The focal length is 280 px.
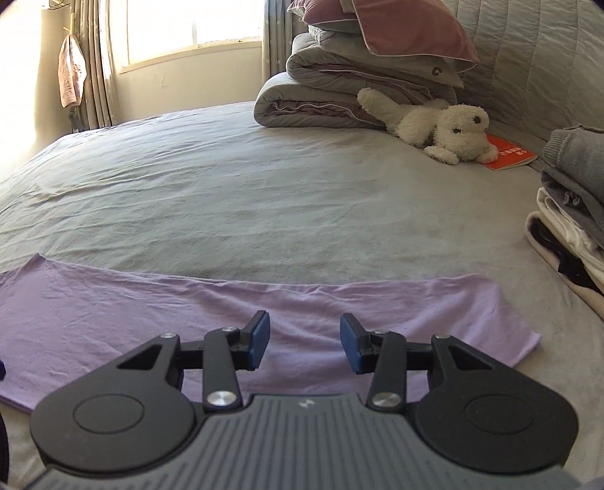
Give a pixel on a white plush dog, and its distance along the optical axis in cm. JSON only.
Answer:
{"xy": [446, 127], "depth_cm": 48.2}

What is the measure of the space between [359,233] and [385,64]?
1.788ft

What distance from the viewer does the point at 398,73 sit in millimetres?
620

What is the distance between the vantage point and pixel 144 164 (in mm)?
523

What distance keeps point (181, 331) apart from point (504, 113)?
868 millimetres

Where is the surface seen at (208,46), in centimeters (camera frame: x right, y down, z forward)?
(-86.3, -182.7, 191.5)

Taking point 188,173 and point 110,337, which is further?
point 188,173

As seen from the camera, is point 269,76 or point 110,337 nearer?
point 110,337

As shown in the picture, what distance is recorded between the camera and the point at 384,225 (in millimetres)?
297

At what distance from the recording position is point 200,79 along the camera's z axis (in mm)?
2054

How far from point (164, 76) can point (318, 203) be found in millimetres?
2566

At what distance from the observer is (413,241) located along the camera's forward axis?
0.895 ft

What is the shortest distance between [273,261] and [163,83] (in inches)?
104.10

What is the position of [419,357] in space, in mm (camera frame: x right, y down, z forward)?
(38, 36, 83)

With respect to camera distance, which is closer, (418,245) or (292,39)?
(418,245)

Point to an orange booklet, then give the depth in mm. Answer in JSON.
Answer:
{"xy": [509, 152], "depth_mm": 485}

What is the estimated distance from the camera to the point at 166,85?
201.0 centimetres

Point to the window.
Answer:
(188, 26)

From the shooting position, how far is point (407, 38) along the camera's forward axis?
46.4cm

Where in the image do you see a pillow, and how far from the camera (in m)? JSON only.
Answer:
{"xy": [412, 28], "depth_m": 0.449}

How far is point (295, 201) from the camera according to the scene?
35.1cm
